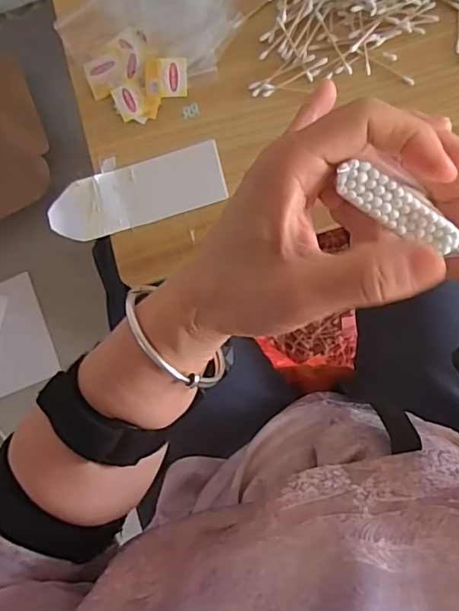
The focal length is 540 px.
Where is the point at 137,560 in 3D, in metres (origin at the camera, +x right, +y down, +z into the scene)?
(-0.045, 0.126, 0.283)

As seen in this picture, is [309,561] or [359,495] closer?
[309,561]

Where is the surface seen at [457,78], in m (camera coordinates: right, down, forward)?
(0.223, -0.222, 0.501)

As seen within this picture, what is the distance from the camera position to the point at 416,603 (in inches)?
7.63

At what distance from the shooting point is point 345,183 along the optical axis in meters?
0.211

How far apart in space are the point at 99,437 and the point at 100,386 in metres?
0.026

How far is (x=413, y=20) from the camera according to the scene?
1.657 ft

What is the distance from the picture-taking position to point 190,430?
524 millimetres

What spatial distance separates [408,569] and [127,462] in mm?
143

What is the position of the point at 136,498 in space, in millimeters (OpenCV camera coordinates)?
(-49, 103, 305)

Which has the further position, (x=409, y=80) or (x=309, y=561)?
(x=409, y=80)

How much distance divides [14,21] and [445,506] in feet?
4.125

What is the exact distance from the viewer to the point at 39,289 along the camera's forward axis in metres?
1.147

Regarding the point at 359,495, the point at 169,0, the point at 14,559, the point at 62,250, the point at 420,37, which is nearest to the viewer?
the point at 359,495

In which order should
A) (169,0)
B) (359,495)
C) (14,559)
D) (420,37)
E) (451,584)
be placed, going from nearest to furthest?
(451,584)
(359,495)
(14,559)
(420,37)
(169,0)

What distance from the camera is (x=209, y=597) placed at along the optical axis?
215mm

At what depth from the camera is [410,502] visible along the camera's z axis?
24.7cm

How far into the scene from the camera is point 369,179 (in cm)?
21.1

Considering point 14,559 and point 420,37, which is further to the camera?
point 420,37

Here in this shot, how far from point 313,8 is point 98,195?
0.290 m

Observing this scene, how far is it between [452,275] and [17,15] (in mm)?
1179

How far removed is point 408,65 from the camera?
1.677 ft

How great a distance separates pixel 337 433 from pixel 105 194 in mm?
344
